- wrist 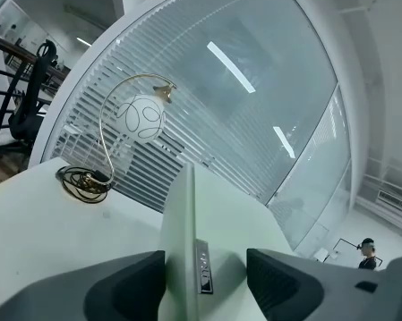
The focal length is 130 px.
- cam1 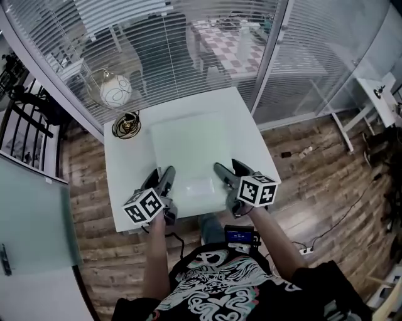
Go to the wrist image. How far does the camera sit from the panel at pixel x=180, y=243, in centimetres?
7.5 cm

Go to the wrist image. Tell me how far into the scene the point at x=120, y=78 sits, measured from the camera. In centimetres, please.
39.2 cm

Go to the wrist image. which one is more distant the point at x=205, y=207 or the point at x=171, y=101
the point at x=171, y=101

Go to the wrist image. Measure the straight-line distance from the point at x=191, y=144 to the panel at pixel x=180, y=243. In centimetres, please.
46.1 cm

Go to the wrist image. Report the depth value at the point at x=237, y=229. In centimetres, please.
10.0 cm

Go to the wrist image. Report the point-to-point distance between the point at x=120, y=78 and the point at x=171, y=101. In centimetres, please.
21.6 cm

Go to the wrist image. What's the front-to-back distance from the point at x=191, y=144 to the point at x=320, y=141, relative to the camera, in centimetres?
27.3 cm

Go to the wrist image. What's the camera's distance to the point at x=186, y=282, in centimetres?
5.2 cm

